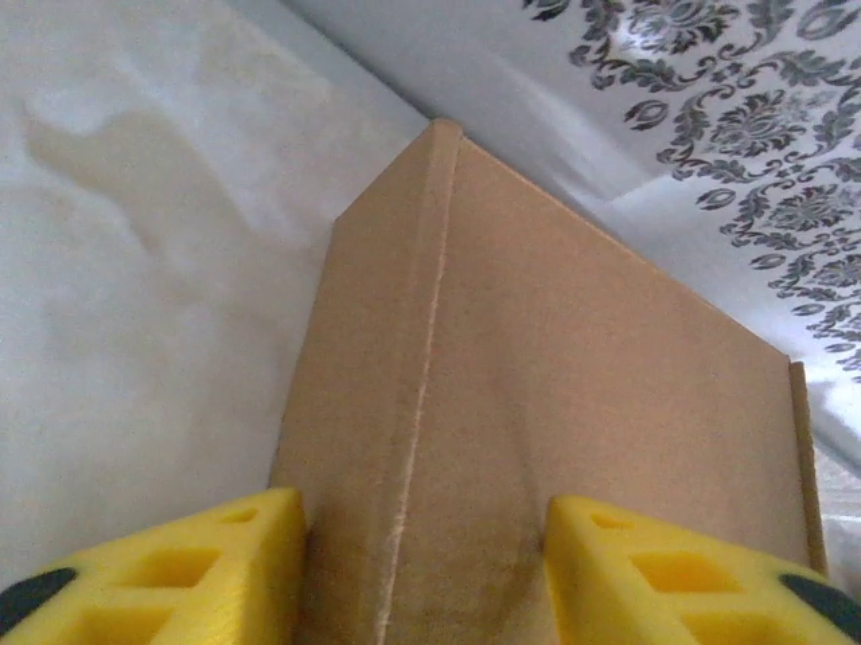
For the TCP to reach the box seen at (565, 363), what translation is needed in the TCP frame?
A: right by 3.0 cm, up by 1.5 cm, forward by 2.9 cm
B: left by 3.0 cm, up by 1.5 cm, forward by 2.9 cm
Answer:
A: right by 3.0 cm, up by 1.5 cm, forward by 2.9 cm
